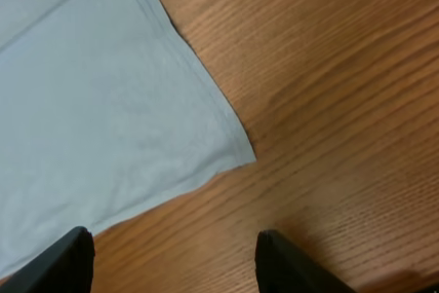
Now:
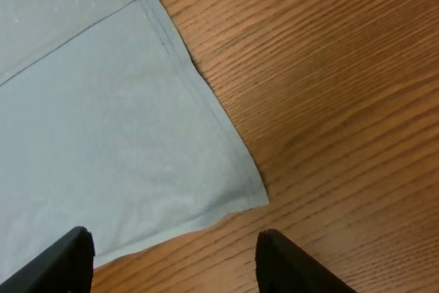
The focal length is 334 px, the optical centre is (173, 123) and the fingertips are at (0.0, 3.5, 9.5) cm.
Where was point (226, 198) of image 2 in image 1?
[214, 158]
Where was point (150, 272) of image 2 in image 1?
[145, 238]
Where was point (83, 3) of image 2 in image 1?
out of view
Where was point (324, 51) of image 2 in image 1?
[303, 4]
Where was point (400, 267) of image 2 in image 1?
[388, 215]
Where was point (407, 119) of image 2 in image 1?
[388, 67]
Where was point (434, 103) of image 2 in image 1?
[414, 48]
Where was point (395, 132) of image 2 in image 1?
[376, 80]
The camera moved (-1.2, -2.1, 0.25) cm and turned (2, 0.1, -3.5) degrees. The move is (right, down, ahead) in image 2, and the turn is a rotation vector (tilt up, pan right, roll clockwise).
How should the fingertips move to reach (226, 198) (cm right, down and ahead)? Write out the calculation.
In image 1: (214, 158)
Lens distortion: small
Without the rotation = (214, 158) rotated by (-2, -0.1, 3.5) degrees = (211, 172)
Shift in y = 172 - 198 = -26 px
Pixels from centre = 172 - 123 = 49 px
Depth = (focal length * move down - pixels from centre * move ahead) / shift = (334 * (-2.1) - 49 * 0.25) / (-26) = (-701.4 - 12.25) / (-26) = -713.65 / (-26) = 27.4 cm
Right of the camera = (x - centre x) * depth / focal length = (226 - 173) * 27.4 / 334 = 4.3 cm
Down from the camera = (y - centre y) * depth / focal length = (198 - 123) * 27.4 / 334 = 6.2 cm
From the fingertips = (right, down, depth) - fingertips = (4.3, 6.2, 27.4) - (0.0, 3.5, 9.5) = (4.3, 2.7, 17.9) cm
Between the fingers? no
